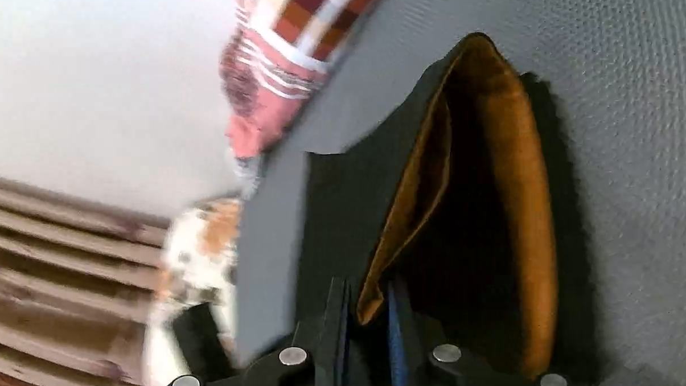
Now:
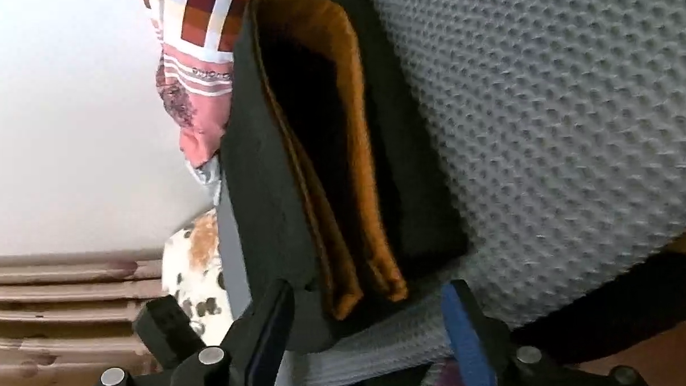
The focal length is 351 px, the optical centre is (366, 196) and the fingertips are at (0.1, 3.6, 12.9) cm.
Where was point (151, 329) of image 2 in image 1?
[186, 334]
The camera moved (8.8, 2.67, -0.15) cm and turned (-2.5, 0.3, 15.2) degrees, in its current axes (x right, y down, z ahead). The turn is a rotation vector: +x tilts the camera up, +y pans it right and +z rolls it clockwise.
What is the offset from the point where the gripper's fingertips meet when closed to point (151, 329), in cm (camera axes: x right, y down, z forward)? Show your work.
Same point in image 1: (186, 334)
Lens distortion: too large to triangulate
Estimated depth ~ 26.9 cm
Right of the camera ~ -20.3 cm
Down from the camera ~ 12.7 cm
From the fingertips = (right, down, depth) - fingertips = (-20.3, 12.7, 26.9) - (0.1, 3.6, 12.9) = (-20.4, 9.1, 14.0) cm
Between the fingers? no
